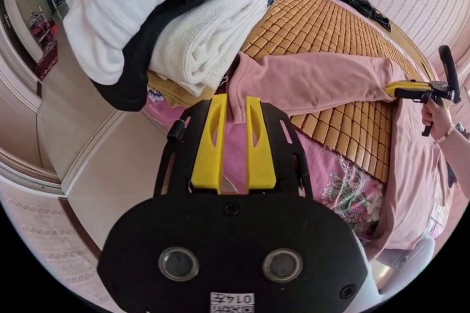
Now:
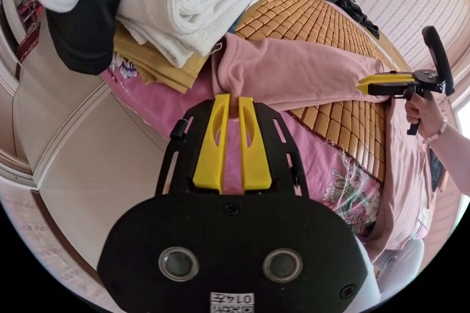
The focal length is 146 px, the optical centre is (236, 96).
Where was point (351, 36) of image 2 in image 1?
[358, 36]
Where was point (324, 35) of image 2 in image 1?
[329, 41]
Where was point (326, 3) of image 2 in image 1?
[332, 3]
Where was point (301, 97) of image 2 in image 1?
[300, 106]
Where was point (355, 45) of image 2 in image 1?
[363, 45]
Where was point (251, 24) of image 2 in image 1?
[256, 43]
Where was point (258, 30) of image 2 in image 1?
[262, 48]
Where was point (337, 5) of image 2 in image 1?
[345, 3]
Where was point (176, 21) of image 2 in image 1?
[191, 79]
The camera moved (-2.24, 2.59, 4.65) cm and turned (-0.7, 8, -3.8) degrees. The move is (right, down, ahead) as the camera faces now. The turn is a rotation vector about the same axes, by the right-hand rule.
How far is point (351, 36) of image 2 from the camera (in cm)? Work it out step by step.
Same point in image 1: (358, 36)
Lens distortion: too large to triangulate
Estimated depth ≈ 46.3 cm
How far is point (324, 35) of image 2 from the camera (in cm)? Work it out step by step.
Same point in image 1: (329, 41)
Lens distortion: too large to triangulate
Estimated depth ≈ 37.4 cm
